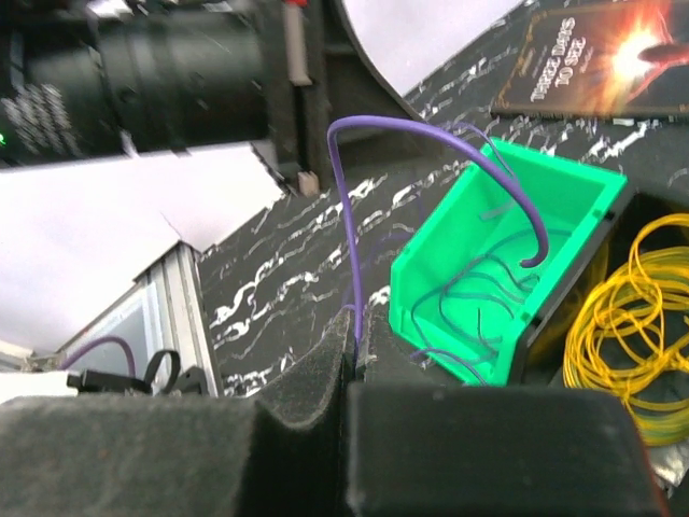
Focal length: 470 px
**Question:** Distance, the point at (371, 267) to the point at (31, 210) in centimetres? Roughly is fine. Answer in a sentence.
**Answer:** Measured point to point, the point at (371, 267) and the point at (31, 210) are 43 cm apart.

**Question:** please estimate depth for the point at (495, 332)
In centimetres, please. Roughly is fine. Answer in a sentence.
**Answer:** The distance between the camera and the point at (495, 332) comes out to 38 cm.

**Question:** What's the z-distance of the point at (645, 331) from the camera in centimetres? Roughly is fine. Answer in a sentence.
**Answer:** The distance from the camera to the point at (645, 331) is 32 cm.

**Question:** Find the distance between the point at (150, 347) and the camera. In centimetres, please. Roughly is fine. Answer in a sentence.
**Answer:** The distance between the camera and the point at (150, 347) comes out to 63 cm.

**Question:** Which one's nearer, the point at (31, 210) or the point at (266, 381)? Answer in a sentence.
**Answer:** For the point at (31, 210) versus the point at (266, 381), closer to the camera is the point at (266, 381).

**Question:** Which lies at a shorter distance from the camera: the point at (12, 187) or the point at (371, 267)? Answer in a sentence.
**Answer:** Of the point at (371, 267) and the point at (12, 187), the one nearer the lens is the point at (371, 267).

